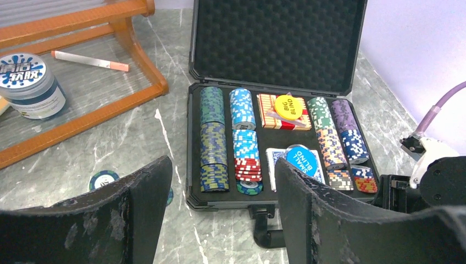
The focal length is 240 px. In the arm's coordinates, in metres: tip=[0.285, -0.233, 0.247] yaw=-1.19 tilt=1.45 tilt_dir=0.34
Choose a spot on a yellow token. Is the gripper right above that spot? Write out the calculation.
Yellow token: pixel (288, 107)
Spot straight below the gripper: (183, 228)
Error right in the image ≈ 0.146 m
Error up in the image ≈ 0.188 m
Image right, in the arm's axes = (cos(yaw), sin(yaw)) = (cos(-1.19), sin(-1.19)) = (0.372, -0.928)
Image up, in the arm's axes = (-sin(yaw), cos(yaw)) = (0.928, 0.372)
Move = error right × image right + error up × image up = 0.146 × (0.372, -0.928) + 0.188 × (0.928, 0.372) = (0.229, -0.066) m
Goal = tip + move = (0.285, -0.233) + (0.229, -0.066) = (0.514, -0.299) m
Length of the move = √(0.229² + (-0.066)²) = 0.238 m
Lined up (within 0.02 m)? 0.238 ≥ 0.02, so no
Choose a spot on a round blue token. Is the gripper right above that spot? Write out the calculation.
Round blue token: pixel (300, 156)
Spot straight below the gripper: (183, 228)
Error right in the image ≈ 0.157 m
Error up in the image ≈ 0.099 m
Image right, in the arm's axes = (cos(yaw), sin(yaw)) = (cos(-1.19), sin(-1.19)) = (0.372, -0.928)
Image up, in the arm's axes = (-sin(yaw), cos(yaw)) = (0.928, 0.372)
Move = error right × image right + error up × image up = 0.157 × (0.372, -0.928) + 0.099 × (0.928, 0.372) = (0.150, -0.109) m
Goal = tip + move = (0.285, -0.233) + (0.150, -0.109) = (0.435, -0.342) m
Length of the move = √(0.150² + (-0.109)²) = 0.185 m
Lined up (within 0.02 m)? 0.185 ≥ 0.02, so no
